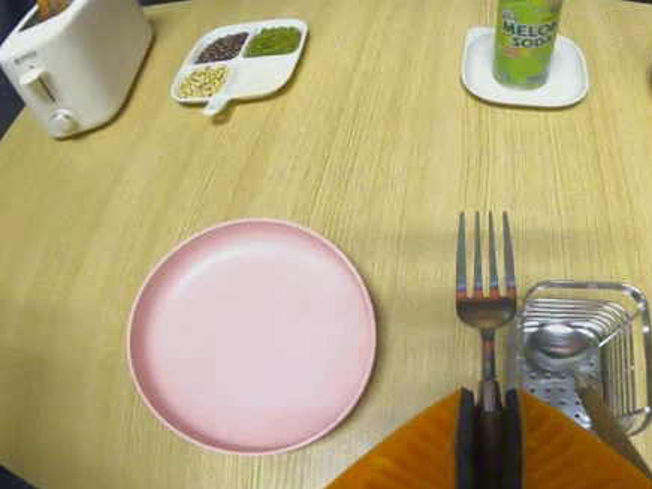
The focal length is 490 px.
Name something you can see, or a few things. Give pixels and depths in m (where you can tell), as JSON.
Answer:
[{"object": "metal fork", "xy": [486, 277]}, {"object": "wire cutlery holder", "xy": [625, 356]}, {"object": "wooden table", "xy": [359, 150], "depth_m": 0.449}, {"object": "spoon", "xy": [557, 344], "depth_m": 0.291}, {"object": "white toaster", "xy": [75, 48]}, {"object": "divided snack dish", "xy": [241, 59], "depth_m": 0.539}]

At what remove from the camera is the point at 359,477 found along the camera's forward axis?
101mm

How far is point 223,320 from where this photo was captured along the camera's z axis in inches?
14.91

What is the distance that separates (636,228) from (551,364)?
6.30 inches

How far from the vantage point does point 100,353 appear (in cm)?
38.7

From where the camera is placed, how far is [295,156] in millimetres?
463

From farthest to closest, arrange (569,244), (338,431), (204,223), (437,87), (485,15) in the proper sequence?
1. (485,15)
2. (437,87)
3. (204,223)
4. (569,244)
5. (338,431)

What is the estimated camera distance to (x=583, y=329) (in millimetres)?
292

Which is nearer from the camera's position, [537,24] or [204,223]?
[537,24]

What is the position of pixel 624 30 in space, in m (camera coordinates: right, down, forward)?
(0.355, -0.310, 0.472)

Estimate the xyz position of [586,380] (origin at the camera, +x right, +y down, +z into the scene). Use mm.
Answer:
(164, 109, 280)

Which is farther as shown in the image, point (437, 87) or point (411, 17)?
point (411, 17)

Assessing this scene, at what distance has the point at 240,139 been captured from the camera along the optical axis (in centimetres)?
49.2

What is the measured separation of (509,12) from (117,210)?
0.436 m

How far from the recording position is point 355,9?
1.936 ft

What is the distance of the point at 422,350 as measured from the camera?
1.102 feet

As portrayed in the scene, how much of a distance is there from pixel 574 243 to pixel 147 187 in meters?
0.411

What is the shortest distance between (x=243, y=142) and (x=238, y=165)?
3.3 cm
